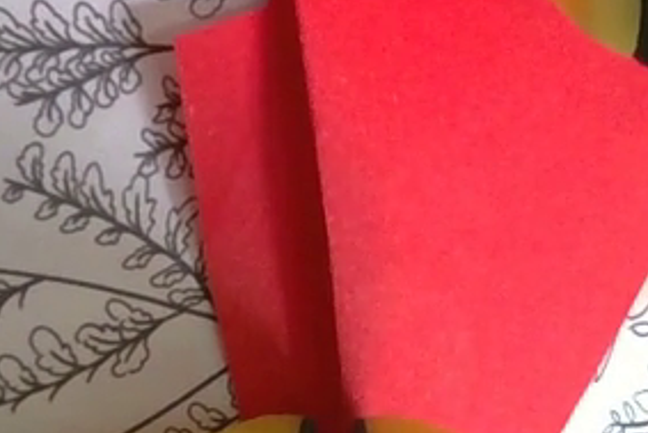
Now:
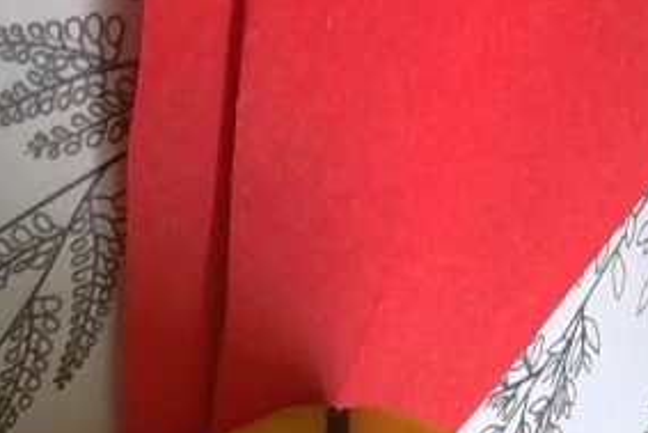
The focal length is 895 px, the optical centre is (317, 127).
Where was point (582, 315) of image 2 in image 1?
out of view
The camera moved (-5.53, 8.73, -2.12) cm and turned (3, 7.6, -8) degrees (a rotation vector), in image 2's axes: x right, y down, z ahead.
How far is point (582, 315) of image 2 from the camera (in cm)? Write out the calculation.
Same point in image 1: out of view, so can't triangulate
Depth ≈ 12.8 cm
